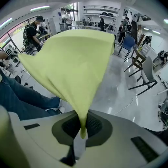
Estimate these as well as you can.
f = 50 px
**If you measured from the camera, would pixel x=117, y=67 or pixel x=102, y=91 be closer? Format: JSON**
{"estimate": "pixel x=102, y=91"}

**Guess how far pixel x=108, y=99 is from the lens. Report lengths in mm. Format: JSON**
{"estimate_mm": 1029}

**So which is further, pixel x=92, y=107 or pixel x=100, y=86? Format: JSON**
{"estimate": "pixel x=100, y=86"}

**How far from the camera would you say pixel x=127, y=97 is, in mm? Format: JSON**
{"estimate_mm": 1040}

**Checking: how far is pixel x=106, y=90 from my camera right now, in mm? Format: JSON**
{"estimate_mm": 1116}

**What is the distance between pixel x=127, y=97 and pixel x=117, y=67, measured point to point, in mm? Format: JSON**
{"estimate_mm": 941}

